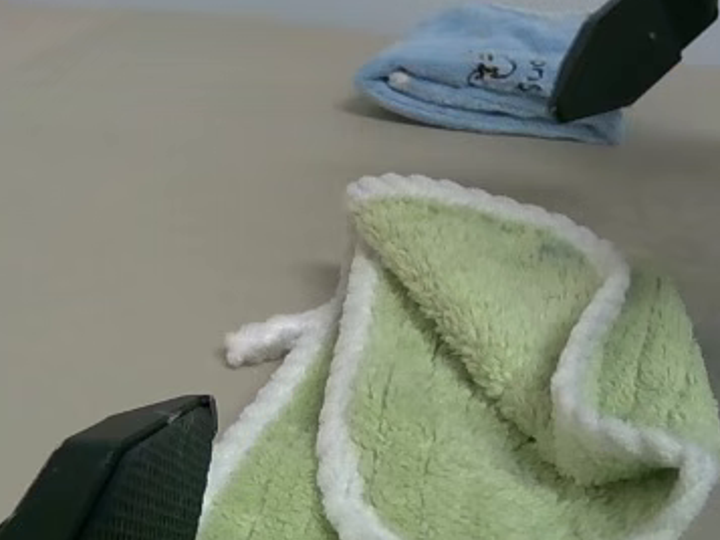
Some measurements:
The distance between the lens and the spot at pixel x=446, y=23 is 17.9 in.
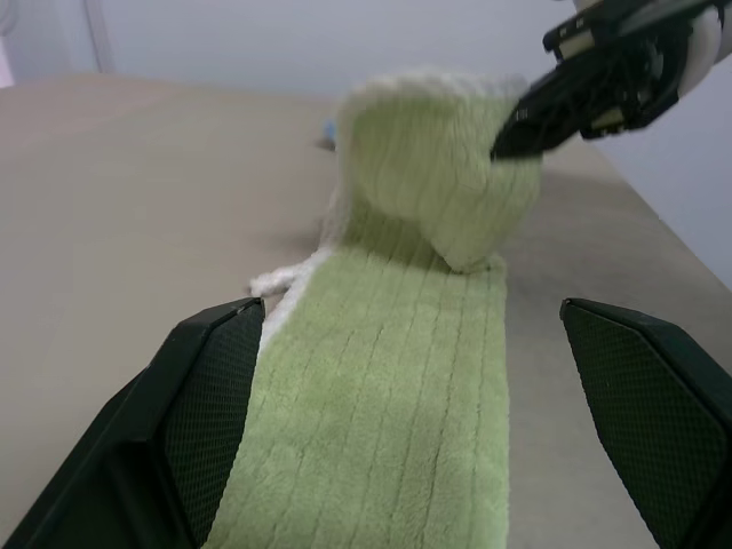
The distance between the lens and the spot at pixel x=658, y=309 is 10.1 in.
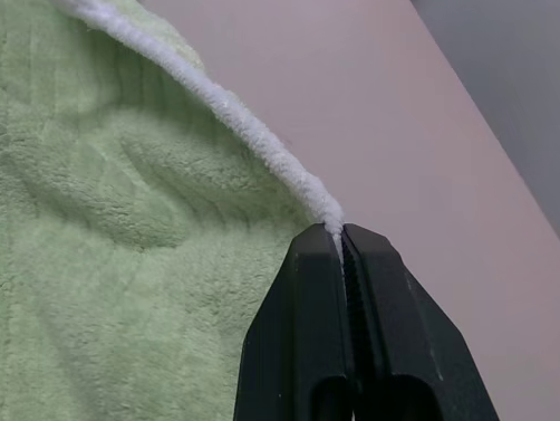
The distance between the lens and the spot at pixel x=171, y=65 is 3.8 in.
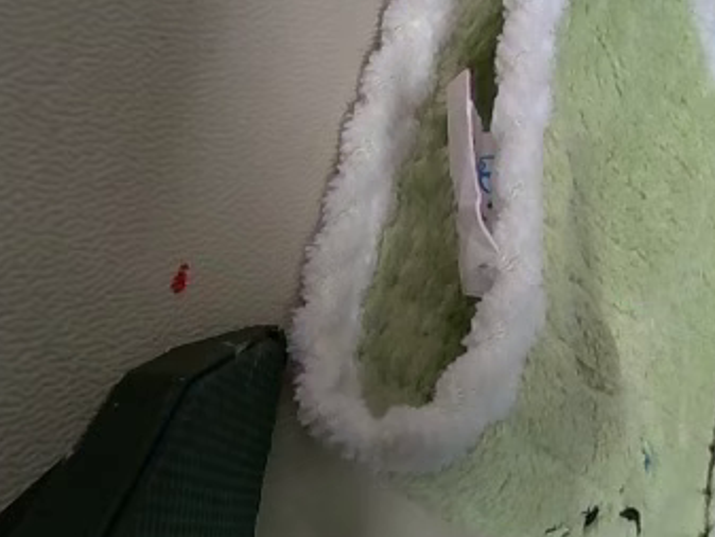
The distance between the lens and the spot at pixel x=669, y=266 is 6.1 in.
